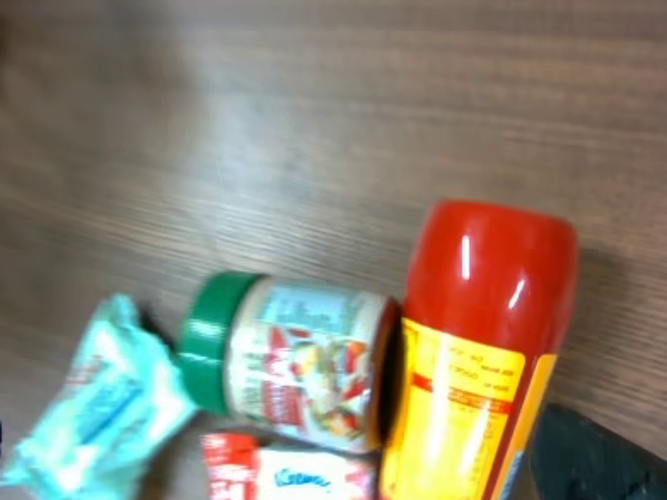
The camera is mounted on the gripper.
- need to line the fingers up with the teal packet @ (121, 406), which way, left or right?
- Left.
- Teleop check — nudging the hand 0.05 metres forward, would it still be short of the jar @ (284, 338)? Yes or no?
- yes
- Tell me the distance between the camera and the teal packet @ (121, 406).
- Its depth is about 0.29 metres.
